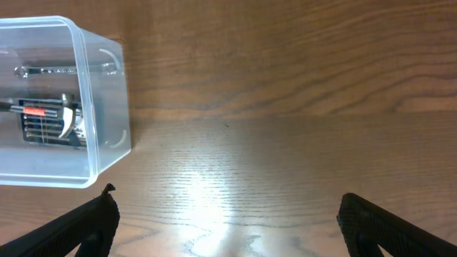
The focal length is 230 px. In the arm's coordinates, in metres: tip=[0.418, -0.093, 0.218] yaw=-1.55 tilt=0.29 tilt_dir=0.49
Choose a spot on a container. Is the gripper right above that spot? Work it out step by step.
Container: pixel (46, 160)
Where the gripper would land: (249, 125)
Gap right in the image ~ -0.310 m
Gap up in the image ~ -0.061 m
Image right, in the arm's axes = (cos(yaw), sin(yaw)) = (cos(-1.55), sin(-1.55)) = (0.021, -1.000)
Image up, in the arm's axes = (-sin(yaw), cos(yaw)) = (1.000, 0.021)
Move = gap right * image right + gap up * image up = -0.310 * (0.021, -1.000) + (-0.061) * (1.000, 0.021) = (-0.068, 0.309) m
New position = tip + move = (0.418, -0.093) + (-0.068, 0.309) = (0.350, 0.216) m
Length of the move = sqrt((-0.068)**2 + 0.309**2) = 0.316 m
Lined up (within 0.02 m)? 0.316 >= 0.02, so no
